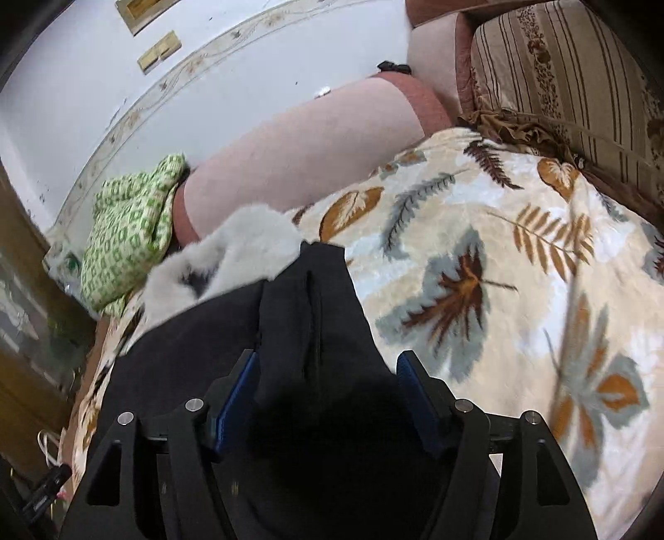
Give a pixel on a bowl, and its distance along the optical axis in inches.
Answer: I can't spot any bowl.
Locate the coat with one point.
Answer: <316, 316>
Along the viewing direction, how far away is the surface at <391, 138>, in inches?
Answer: 19.8 inches
